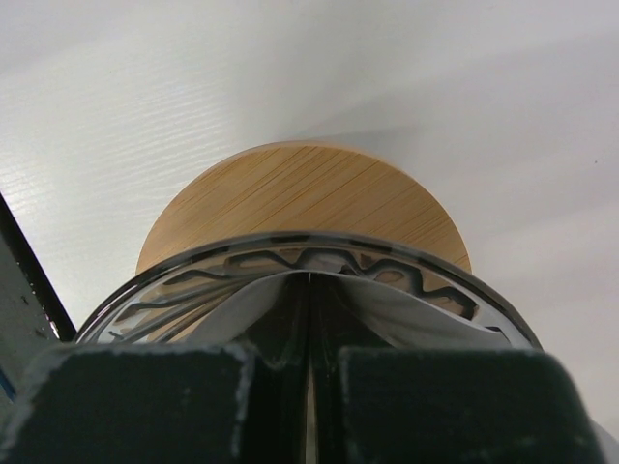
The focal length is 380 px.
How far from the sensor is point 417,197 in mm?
126

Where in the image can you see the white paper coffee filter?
(416, 311)

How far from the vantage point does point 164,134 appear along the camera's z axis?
0.813 feet

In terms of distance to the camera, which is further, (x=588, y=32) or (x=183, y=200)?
(x=588, y=32)

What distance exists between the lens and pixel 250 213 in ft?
0.411

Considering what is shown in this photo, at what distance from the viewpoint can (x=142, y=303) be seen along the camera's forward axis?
0.106m

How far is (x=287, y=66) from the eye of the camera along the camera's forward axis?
238mm

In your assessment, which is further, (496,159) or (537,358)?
(496,159)

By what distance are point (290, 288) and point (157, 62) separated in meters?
0.193

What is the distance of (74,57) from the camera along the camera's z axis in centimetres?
23.0

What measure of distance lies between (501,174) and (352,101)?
12.0 centimetres

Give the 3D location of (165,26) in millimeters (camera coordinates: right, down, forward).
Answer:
(-90, -126, 227)

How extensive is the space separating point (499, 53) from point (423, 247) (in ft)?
0.601

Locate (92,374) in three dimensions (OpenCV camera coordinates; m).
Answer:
(-0.020, 0.012, 0.033)

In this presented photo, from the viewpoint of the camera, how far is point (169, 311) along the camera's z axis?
0.109 meters

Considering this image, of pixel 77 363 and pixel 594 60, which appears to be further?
pixel 594 60

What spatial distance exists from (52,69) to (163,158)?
0.271 ft

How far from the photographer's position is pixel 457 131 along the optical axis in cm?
25.8
